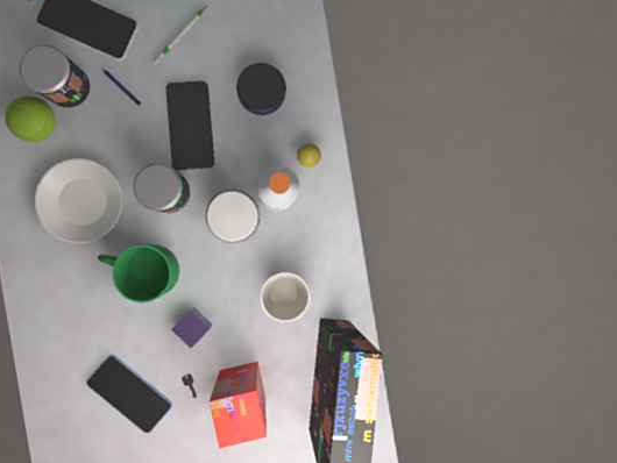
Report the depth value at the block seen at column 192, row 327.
93.4 cm
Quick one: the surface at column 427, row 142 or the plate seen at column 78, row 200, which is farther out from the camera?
the surface at column 427, row 142
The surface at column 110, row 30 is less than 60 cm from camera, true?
no
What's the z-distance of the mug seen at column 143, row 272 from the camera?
97.0 cm
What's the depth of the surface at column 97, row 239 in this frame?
94.5 cm
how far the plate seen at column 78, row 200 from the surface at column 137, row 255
13.7 cm
